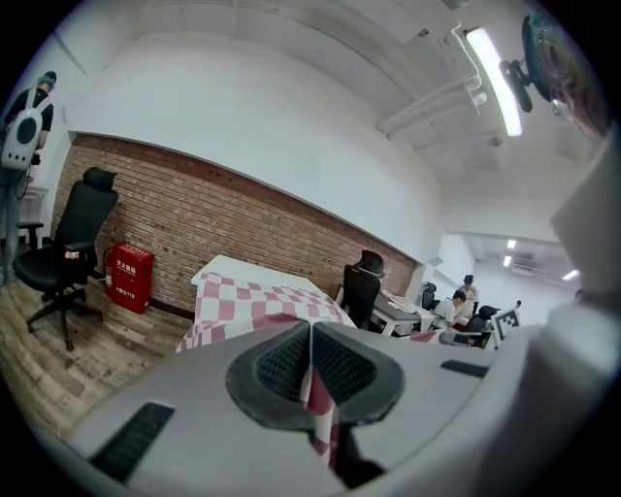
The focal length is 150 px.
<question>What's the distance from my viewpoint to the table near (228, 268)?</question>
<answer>Maybe 819 millimetres.</answer>
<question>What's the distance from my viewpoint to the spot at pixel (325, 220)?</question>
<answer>Maybe 1543 millimetres.</answer>
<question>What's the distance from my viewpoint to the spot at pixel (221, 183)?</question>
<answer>Maybe 1110 millimetres.</answer>
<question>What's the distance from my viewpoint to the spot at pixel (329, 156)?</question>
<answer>Maybe 1319 millimetres.</answer>
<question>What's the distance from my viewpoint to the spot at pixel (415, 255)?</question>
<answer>Maybe 2136 millimetres.</answer>
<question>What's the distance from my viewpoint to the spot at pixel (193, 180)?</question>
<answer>Maybe 1004 millimetres.</answer>
